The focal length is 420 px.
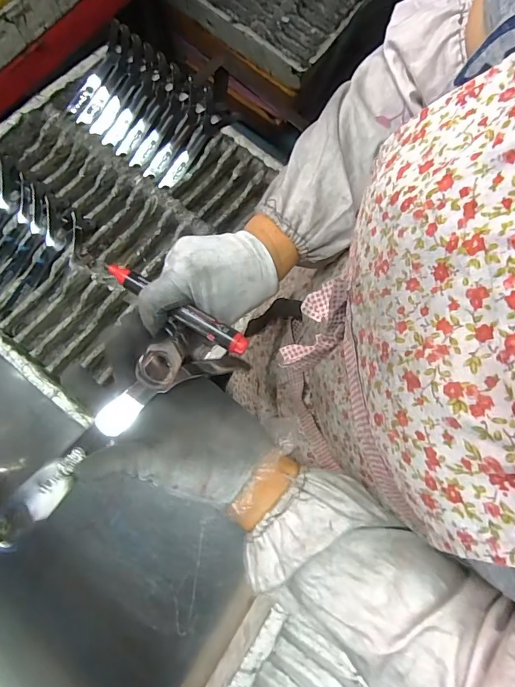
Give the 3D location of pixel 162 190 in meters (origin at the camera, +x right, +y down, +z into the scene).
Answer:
(-0.166, -0.266, 0.685)

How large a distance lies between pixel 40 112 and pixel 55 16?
0.595 feet

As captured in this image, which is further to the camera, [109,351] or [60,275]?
[60,275]

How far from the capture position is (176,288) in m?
0.297

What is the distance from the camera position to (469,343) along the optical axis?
0.177 meters

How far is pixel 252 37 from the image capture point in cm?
95.5

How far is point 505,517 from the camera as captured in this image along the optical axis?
0.562ft

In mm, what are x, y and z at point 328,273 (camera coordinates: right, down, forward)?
(60, -64, 375)

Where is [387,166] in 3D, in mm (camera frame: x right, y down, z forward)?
(69, -97, 227)

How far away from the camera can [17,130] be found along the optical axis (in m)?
0.650

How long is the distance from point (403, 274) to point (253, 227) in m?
0.178

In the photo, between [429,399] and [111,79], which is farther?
[111,79]

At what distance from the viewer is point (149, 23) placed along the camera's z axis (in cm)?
117.7

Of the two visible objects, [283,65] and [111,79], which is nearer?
[111,79]

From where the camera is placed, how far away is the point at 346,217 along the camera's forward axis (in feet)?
1.069

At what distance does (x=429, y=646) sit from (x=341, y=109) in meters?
0.372

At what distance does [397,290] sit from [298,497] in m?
0.164

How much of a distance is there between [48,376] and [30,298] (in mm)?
136

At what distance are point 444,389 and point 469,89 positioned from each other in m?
0.139

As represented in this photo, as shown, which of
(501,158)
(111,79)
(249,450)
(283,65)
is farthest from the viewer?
(283,65)

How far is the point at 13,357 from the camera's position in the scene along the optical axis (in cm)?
56.0

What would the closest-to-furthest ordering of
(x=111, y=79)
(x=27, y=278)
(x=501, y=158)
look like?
1. (x=501, y=158)
2. (x=27, y=278)
3. (x=111, y=79)

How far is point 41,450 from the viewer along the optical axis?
675 millimetres
